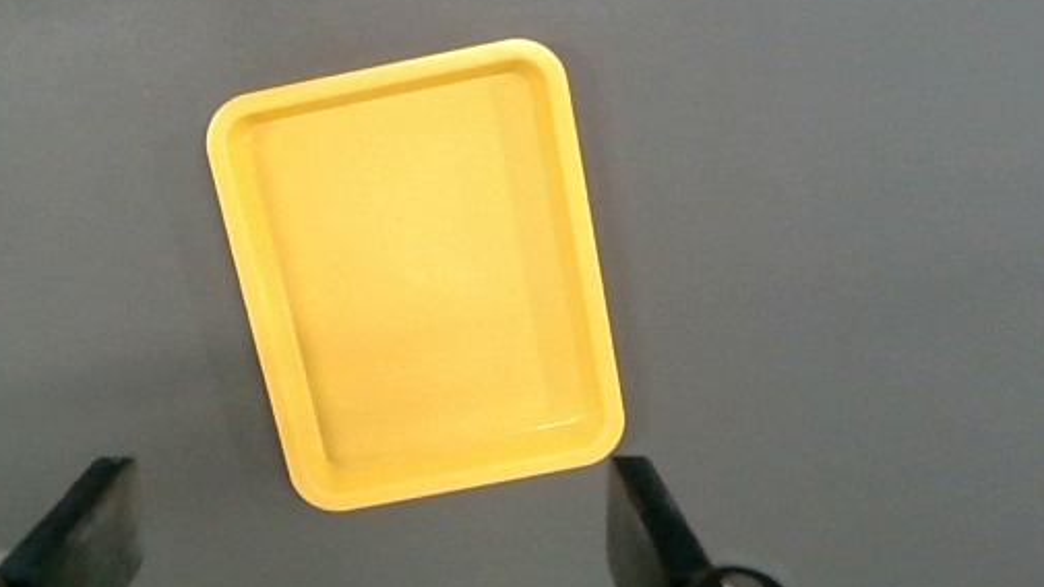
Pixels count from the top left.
Is the yellow tray located at (416, 273)'s width under 20 cm?
A. No
B. Yes
=> A.
